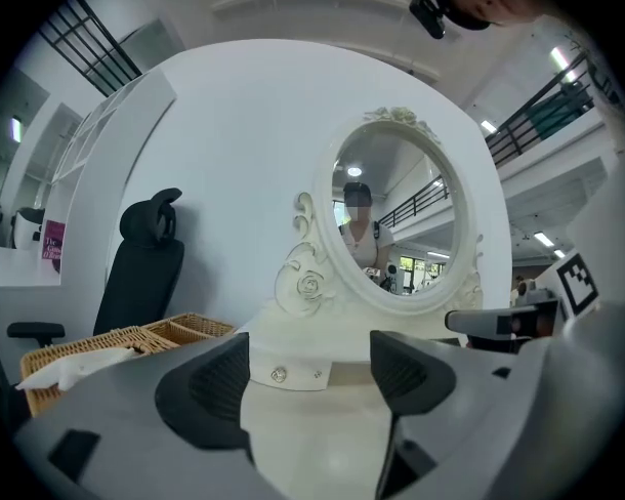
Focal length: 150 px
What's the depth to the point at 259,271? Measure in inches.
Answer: 16.0
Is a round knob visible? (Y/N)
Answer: Y
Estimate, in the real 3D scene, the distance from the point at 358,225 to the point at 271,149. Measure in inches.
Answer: 14.6
